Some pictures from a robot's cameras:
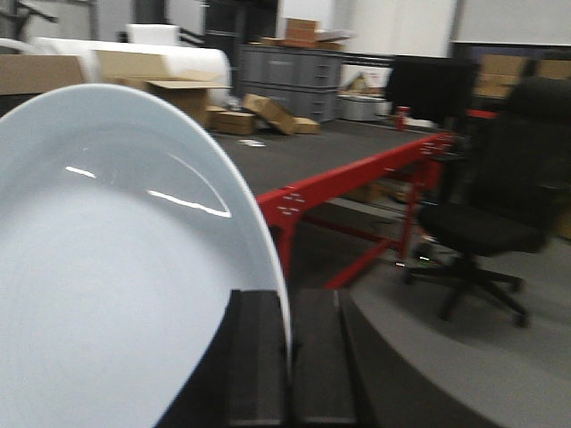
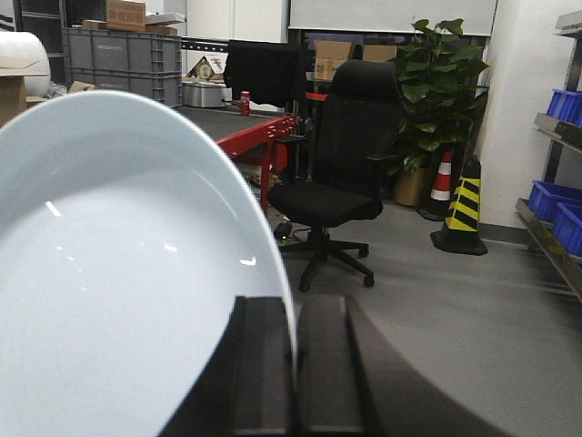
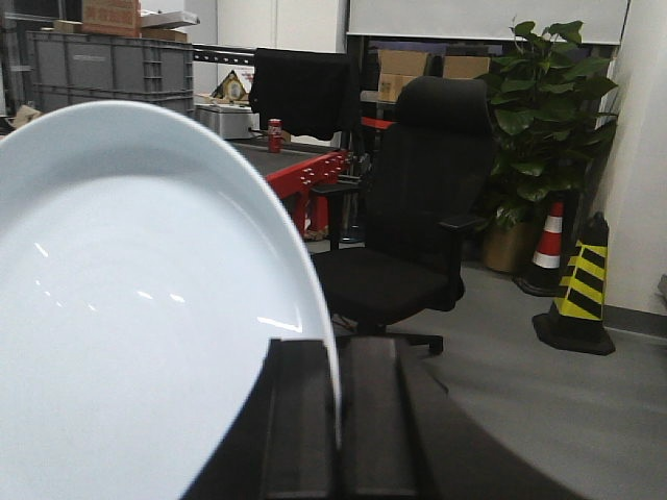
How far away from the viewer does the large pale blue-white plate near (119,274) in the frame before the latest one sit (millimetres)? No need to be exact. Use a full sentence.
The large pale blue-white plate near (119,274) in the frame before the latest one sits 171 mm from the camera.
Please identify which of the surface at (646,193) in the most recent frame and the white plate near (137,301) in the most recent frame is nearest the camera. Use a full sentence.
For the surface at (646,193) in the most recent frame versus the white plate near (137,301) in the most recent frame, closer to the camera is the white plate near (137,301) in the most recent frame.
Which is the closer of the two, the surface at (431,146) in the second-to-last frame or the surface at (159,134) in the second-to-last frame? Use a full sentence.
Measured from the camera, the closer of the surface at (431,146) in the second-to-last frame and the surface at (159,134) in the second-to-last frame is the surface at (159,134) in the second-to-last frame.
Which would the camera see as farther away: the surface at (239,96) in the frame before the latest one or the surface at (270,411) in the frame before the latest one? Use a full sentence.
When the surface at (239,96) in the frame before the latest one and the surface at (270,411) in the frame before the latest one are compared by camera distance, the farther is the surface at (239,96) in the frame before the latest one.
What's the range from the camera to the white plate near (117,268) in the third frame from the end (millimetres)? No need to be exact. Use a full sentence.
In camera coordinates, the white plate near (117,268) in the third frame from the end has a depth of 179 mm.
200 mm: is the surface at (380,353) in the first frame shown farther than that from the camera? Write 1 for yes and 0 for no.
0
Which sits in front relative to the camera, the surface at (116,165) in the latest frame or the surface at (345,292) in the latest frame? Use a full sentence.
Of the surface at (116,165) in the latest frame and the surface at (345,292) in the latest frame, nearest the camera position is the surface at (116,165) in the latest frame.
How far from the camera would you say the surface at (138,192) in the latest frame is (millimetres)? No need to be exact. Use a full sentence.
Measured from the camera, the surface at (138,192) in the latest frame is 176 mm away.
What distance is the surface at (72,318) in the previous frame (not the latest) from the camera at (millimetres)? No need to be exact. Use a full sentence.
The camera's distance to the surface at (72,318) in the previous frame (not the latest) comes out to 171 mm.
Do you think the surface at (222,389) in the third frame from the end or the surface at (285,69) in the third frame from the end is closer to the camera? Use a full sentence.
Between the surface at (285,69) in the third frame from the end and the surface at (222,389) in the third frame from the end, the nearer to the camera turns out to be the surface at (222,389) in the third frame from the end.
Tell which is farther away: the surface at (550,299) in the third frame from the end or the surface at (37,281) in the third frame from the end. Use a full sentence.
From the camera's viewpoint, the farther of the surface at (550,299) in the third frame from the end and the surface at (37,281) in the third frame from the end is the surface at (550,299) in the third frame from the end.
